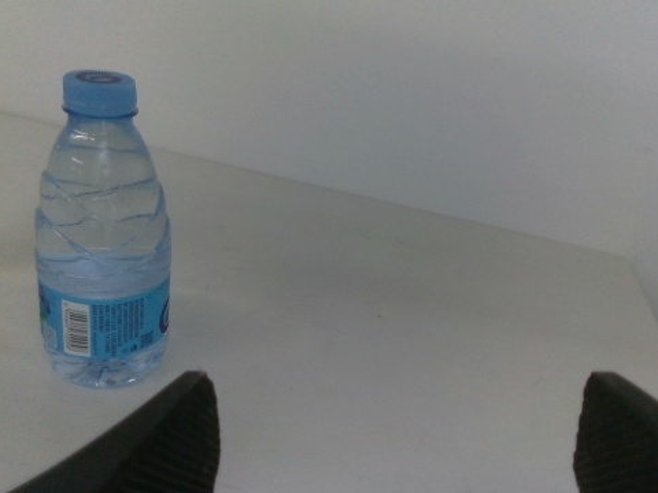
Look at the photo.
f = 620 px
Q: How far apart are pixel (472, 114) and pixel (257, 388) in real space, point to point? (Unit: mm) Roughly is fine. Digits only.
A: 363
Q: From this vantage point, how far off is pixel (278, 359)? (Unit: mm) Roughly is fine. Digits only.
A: 399
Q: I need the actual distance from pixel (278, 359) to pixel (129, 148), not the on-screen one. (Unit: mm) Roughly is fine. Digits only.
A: 163
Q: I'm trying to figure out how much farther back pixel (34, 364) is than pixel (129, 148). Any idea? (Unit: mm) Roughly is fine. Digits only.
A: 54
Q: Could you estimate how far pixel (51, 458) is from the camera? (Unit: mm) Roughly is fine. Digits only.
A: 309
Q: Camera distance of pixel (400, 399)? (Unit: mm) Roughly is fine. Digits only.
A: 383
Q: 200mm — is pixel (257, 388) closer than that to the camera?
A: no
